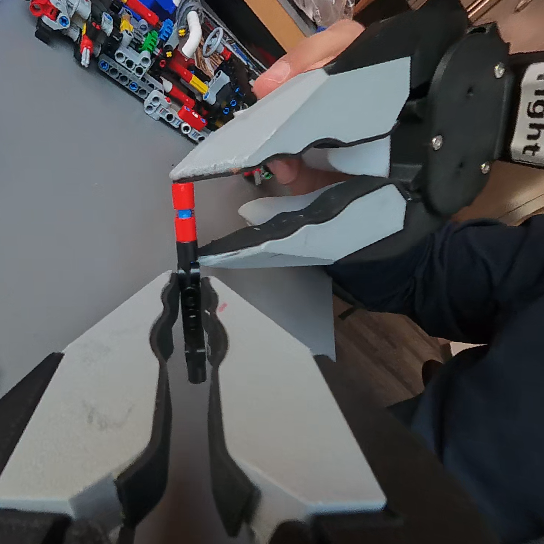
Operator: Report the depth value at pixel (503, 542). Report lengths in inches.
Robot: 10.8
Operator: Determine the additional camera distance of pixel (81, 210) over pixel (180, 185). Report lengths in inches.
Robot: 2.3
Operator: Camera-to-pixel (33, 287) range, in inches?
Robot: 5.8
